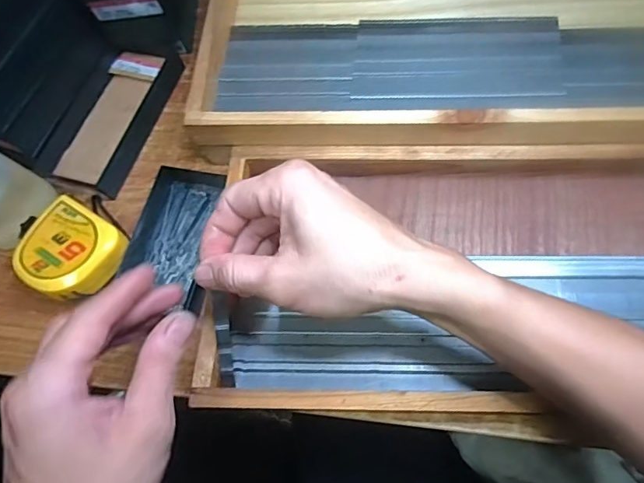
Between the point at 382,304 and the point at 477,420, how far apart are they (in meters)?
0.139

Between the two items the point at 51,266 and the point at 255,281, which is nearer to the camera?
the point at 255,281

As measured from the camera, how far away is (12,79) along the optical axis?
0.393 metres

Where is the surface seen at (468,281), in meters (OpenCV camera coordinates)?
(0.075, 0.020, 0.226)

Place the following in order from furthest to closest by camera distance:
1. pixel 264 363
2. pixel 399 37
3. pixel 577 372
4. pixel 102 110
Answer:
pixel 102 110 → pixel 399 37 → pixel 264 363 → pixel 577 372

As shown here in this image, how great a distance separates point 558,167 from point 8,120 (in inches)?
17.16

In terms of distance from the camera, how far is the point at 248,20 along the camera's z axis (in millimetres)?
435

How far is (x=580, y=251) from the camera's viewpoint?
0.338m

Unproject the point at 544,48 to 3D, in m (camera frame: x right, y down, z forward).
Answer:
(0.191, -0.165, 0.374)

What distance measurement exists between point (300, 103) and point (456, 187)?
145 millimetres

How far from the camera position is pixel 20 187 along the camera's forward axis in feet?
1.357

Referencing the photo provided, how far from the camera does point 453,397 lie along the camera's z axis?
0.288 meters

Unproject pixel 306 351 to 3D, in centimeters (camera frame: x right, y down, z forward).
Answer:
(-0.9, 8.1, 34.8)

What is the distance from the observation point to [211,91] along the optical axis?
1.298 ft

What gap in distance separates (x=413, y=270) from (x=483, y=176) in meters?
0.183

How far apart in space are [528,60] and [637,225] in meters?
0.163

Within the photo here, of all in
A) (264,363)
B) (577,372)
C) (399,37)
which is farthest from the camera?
(399,37)

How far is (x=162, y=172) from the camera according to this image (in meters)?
0.405

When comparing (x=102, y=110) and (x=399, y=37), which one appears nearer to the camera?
(x=399, y=37)

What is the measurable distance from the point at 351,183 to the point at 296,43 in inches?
5.35

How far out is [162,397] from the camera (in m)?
0.259

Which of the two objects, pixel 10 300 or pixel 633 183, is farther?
pixel 10 300

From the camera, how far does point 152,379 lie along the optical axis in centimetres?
26.2
